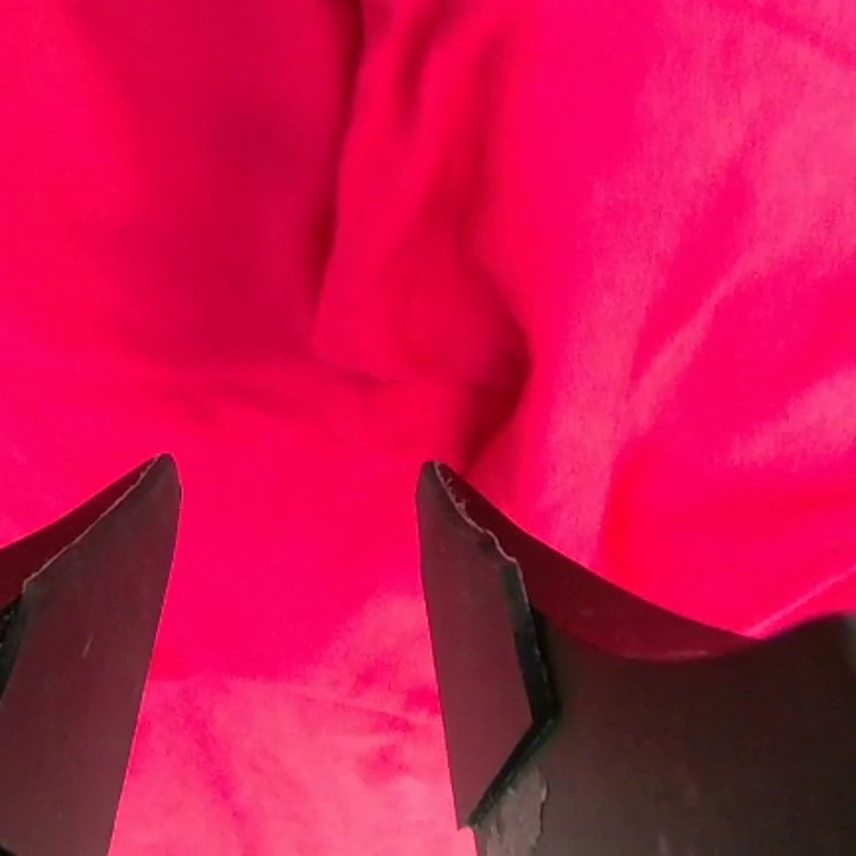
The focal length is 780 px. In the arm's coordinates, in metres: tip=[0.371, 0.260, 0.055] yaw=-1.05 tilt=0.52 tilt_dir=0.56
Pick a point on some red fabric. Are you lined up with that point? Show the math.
Red fabric: at (567, 204)
Spot straight below the gripper: (305, 410)
Error right in the image: about 0.051 m
Error up in the image: about 0.050 m
Image right, in the arm's axes = (cos(yaw), sin(yaw)) = (cos(-1.05), sin(-1.05)) = (0.498, -0.867)
Image up, in the arm's axes = (-sin(yaw), cos(yaw)) = (0.867, 0.498)
Move = error right * image right + error up * image up = 0.051 * (0.498, -0.867) + 0.050 * (0.867, 0.498) = (0.069, -0.019) m
Goal = tip + move = (0.371, 0.260) + (0.069, -0.019) = (0.440, 0.241) m
Length of the move = sqrt(0.069^2 + (-0.019)^2) = 0.072 m
Lined up (within 0.02 m)? 0.072 >= 0.02, so no
